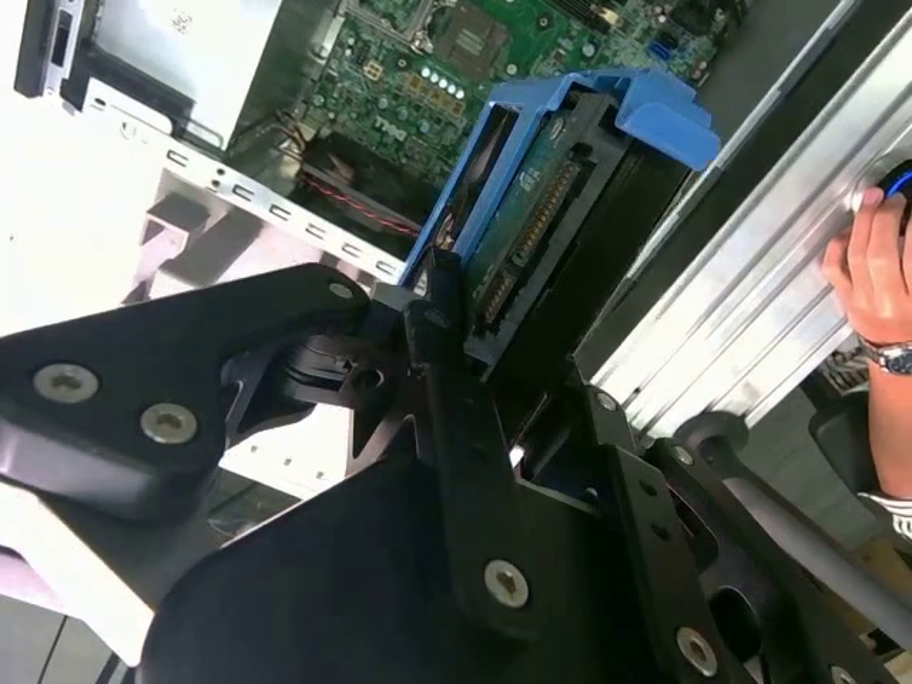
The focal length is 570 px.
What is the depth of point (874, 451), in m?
0.625
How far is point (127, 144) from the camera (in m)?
0.299
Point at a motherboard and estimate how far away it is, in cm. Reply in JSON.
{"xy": [406, 79], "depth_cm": 42.2}
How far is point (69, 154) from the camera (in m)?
0.472
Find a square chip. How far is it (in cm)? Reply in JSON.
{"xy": [473, 39], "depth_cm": 40.7}
